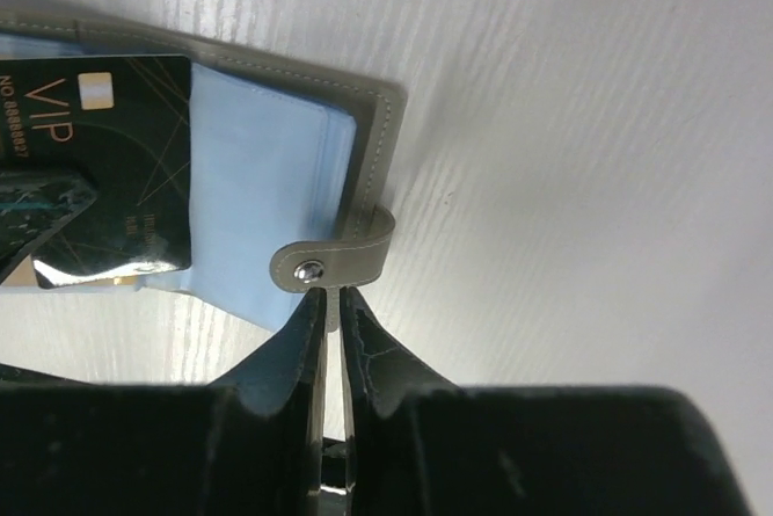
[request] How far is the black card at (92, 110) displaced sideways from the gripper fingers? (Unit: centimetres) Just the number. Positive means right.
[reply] -7.1
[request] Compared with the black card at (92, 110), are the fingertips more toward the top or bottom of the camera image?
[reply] bottom
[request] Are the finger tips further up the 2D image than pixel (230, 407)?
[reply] yes
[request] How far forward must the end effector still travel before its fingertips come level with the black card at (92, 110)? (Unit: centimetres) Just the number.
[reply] 4.1
